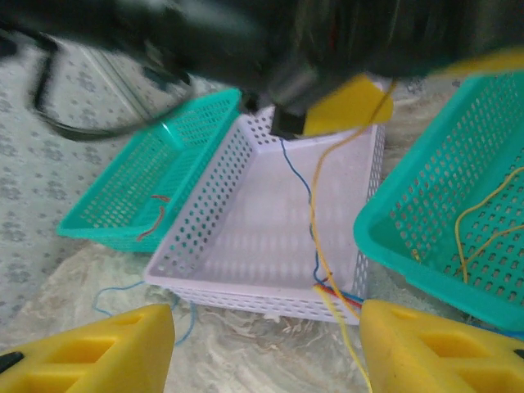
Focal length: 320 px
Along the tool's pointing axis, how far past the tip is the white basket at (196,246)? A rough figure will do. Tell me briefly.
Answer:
Roughly 12 inches ahead of the tips.
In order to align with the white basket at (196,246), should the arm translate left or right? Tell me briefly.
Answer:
Looks like left.
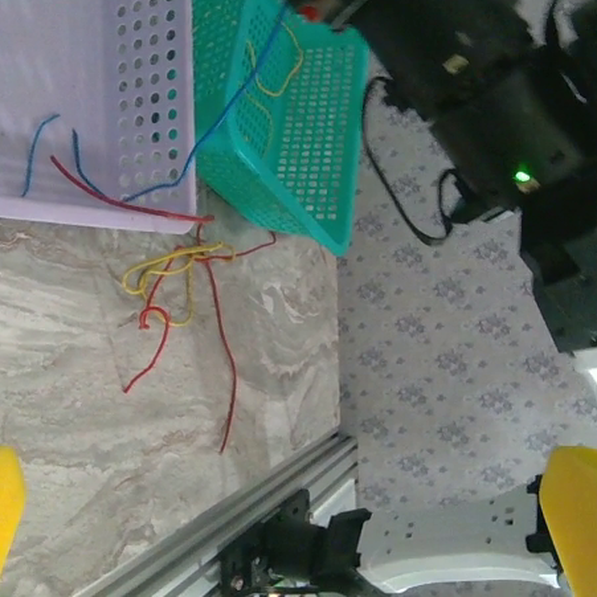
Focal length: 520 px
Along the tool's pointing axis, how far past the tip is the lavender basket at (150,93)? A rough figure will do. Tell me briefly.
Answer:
Roughly 14 inches ahead of the tips.
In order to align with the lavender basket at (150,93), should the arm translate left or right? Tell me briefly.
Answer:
Looks like left.
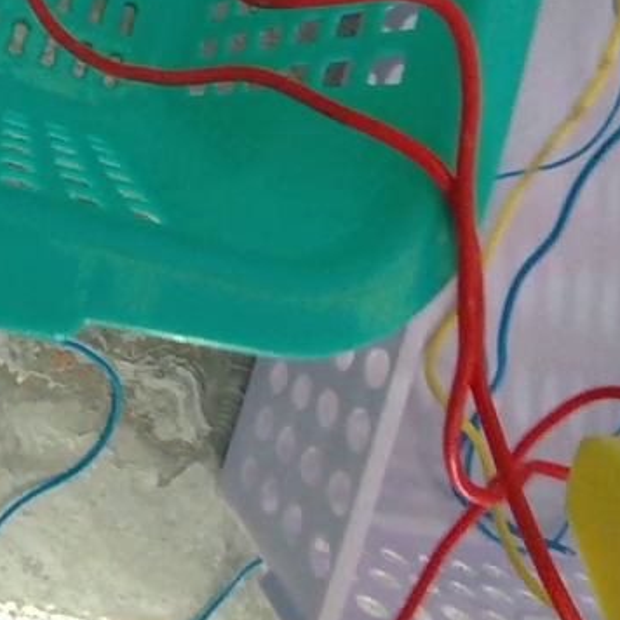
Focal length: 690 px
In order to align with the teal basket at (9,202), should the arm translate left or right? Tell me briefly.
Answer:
Looks like left.
